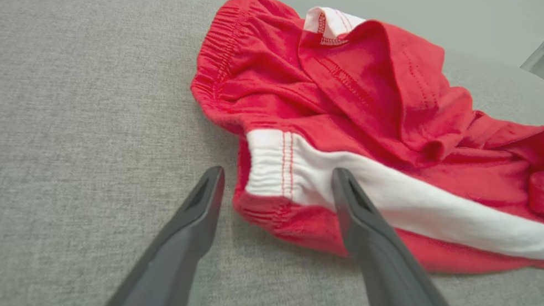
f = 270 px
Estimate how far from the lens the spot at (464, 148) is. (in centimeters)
As far as I can tell, the spot at (464, 148) is 17.6 cm from the camera.
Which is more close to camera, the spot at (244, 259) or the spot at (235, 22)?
Of the spot at (244, 259) and the spot at (235, 22), nearest the camera position is the spot at (244, 259).
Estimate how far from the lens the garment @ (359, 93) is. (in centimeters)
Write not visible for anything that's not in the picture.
The z-distance from the camera to the garment @ (359, 93) is 15.8 cm.
